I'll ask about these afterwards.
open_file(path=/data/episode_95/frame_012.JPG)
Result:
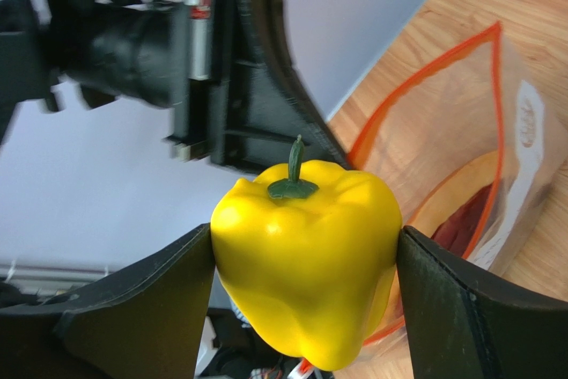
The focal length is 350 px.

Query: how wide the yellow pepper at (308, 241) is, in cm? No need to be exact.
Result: 8 cm
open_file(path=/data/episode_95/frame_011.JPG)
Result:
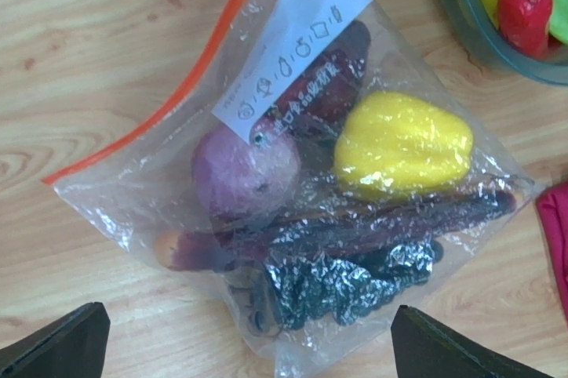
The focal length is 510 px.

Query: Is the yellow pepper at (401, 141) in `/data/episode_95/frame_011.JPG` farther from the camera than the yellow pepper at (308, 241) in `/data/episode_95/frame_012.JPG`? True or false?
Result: true
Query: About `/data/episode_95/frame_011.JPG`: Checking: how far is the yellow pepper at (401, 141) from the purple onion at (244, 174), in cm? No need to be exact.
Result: 10 cm
